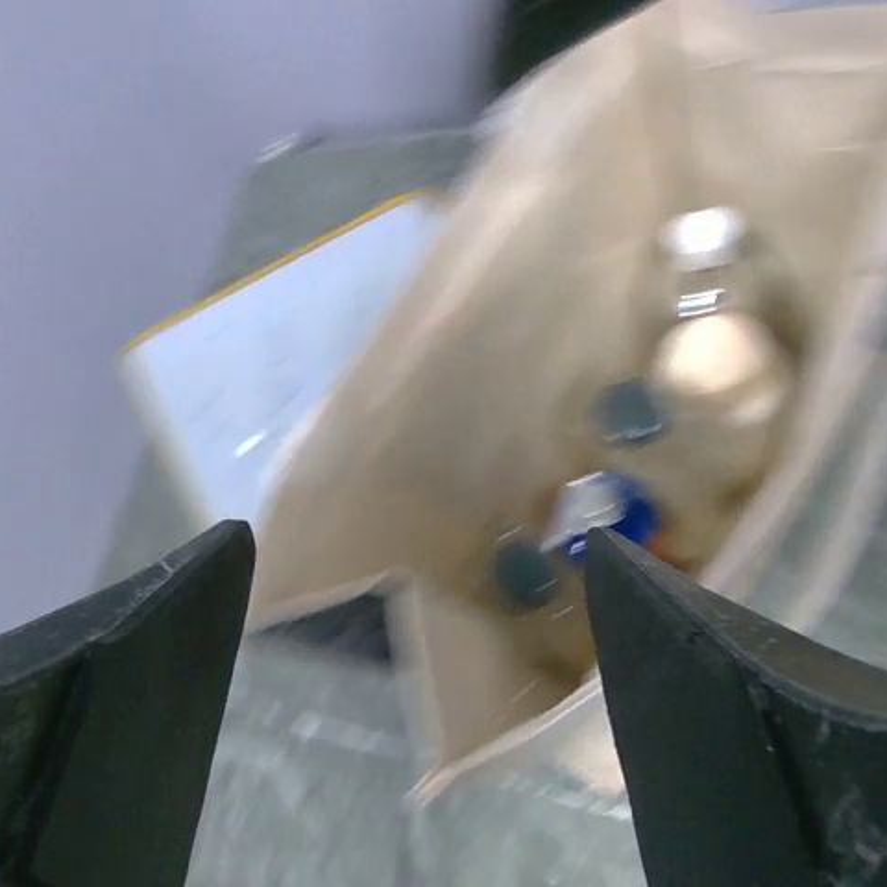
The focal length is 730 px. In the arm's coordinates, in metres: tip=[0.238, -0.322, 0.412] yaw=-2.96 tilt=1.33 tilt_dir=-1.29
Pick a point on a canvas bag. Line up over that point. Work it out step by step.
Canvas bag: at (821, 121)
Where the gripper would land: (657, 712)
Error right in the image ≈ 0.131 m
Error up in the image ≈ 0.228 m
Image right, in the arm's axes = (cos(yaw), sin(yaw)) = (cos(-2.96), sin(-2.96)) = (-0.984, -0.181)
Image up, in the arm's axes = (-sin(yaw), cos(yaw)) = (0.181, -0.984)
Move = error right × image right + error up × image up = 0.131 × (-0.984, -0.181) + 0.228 × (0.181, -0.984) = (-0.088, -0.248) m
Goal = tip + move = (0.238, -0.322) + (-0.088, -0.248) = (0.150, -0.570) m
Distance to move = √((-0.088)² + (-0.248)²) = 0.263 m
Lined up to begin with (within 0.02 m)? 0.263 ≥ 0.02, so no
